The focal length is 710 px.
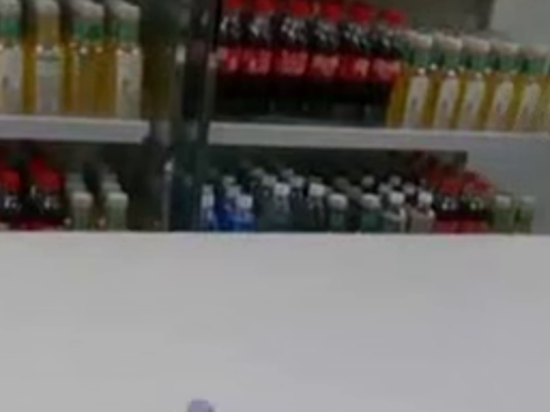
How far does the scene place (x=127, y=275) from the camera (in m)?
0.471

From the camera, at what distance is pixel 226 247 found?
1.811 ft

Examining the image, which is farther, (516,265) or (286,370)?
(516,265)

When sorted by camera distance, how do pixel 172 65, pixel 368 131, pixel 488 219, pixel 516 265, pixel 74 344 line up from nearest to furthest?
pixel 74 344
pixel 516 265
pixel 172 65
pixel 368 131
pixel 488 219

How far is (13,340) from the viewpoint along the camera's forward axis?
366 mm

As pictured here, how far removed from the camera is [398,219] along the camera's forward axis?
5.282ft

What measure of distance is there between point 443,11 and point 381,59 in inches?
20.28

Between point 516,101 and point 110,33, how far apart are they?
3.003ft

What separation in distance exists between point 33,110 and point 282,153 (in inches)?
25.82

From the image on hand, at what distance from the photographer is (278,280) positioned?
50.9 centimetres

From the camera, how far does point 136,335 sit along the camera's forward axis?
39.7 cm

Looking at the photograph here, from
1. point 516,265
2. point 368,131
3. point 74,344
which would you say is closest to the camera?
point 74,344

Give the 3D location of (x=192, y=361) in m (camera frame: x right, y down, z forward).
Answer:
(-0.045, 0.085, 0.382)

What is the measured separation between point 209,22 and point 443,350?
2.917ft

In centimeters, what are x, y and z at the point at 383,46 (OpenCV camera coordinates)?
(21.0, -31.8, 151.7)

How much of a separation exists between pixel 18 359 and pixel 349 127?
1.185m

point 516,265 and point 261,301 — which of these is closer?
point 261,301

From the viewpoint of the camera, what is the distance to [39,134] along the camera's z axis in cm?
122.5

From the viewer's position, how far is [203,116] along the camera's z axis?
1.271 m

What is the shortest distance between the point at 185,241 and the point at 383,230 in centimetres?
112.3

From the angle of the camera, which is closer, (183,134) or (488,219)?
(183,134)

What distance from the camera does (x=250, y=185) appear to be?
1.575 meters

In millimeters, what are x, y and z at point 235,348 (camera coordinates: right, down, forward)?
(-23, 82, 404)
